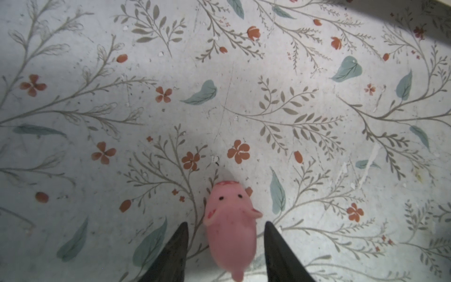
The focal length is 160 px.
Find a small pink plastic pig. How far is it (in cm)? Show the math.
Location: (231, 213)
Opposite edges: (206, 226), (256, 235)
Apparent size = sqrt((256 - 206)**2 + (235 - 226)**2) = 51 px
Physical size ~ 3.0 cm
Depth = focal length * physical size / apparent size = 160 * 3.0 / 51 = 9.4 cm
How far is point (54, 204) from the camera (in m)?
0.099
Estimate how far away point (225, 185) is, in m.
0.101
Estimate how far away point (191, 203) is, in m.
0.111
